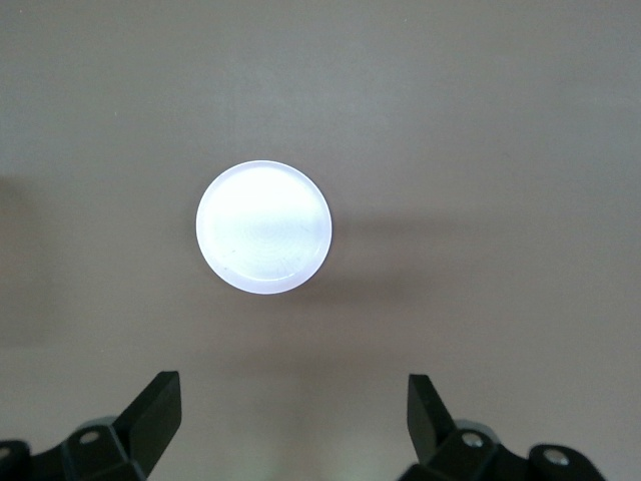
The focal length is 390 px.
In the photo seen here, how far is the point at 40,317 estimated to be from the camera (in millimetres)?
577

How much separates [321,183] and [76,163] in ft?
1.11

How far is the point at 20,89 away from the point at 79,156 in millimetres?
109

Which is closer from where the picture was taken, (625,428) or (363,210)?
(363,210)

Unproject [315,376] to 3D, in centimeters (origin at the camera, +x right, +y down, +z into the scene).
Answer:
(-1.1, 20.5, 59.2)

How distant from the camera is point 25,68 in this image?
1.651 feet

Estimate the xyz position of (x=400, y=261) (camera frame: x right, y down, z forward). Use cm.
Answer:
(11.0, 2.7, 55.4)

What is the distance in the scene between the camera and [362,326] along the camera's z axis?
0.57 m

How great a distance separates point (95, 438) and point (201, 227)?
0.45 metres

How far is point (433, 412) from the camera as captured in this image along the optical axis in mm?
118

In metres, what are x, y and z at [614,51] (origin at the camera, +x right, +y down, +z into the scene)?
(0.375, -0.245, 0.494)

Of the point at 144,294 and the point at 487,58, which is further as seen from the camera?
the point at 144,294

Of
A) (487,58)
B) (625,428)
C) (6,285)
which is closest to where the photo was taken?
(487,58)

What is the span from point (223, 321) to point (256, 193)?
19.7 centimetres

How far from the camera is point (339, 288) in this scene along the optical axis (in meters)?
0.56

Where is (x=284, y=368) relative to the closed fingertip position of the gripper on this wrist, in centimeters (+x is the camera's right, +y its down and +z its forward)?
(-4.7, 13.3, 42.7)

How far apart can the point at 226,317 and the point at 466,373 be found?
14.65 inches

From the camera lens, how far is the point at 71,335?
1.910ft

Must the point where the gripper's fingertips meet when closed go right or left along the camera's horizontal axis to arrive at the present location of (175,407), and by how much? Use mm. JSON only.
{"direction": "left", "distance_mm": 45}

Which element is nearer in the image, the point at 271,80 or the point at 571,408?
the point at 271,80

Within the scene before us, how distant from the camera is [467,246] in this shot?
54.8 cm

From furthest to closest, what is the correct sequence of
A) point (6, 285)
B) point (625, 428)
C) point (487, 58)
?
point (625, 428), point (6, 285), point (487, 58)

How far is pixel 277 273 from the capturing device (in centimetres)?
55.2

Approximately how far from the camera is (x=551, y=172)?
52.7 cm

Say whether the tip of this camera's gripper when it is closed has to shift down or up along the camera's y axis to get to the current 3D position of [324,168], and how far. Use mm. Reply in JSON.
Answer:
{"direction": "up", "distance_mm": 159}

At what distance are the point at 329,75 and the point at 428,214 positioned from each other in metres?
0.23

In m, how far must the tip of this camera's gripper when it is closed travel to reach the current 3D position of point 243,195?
0.40
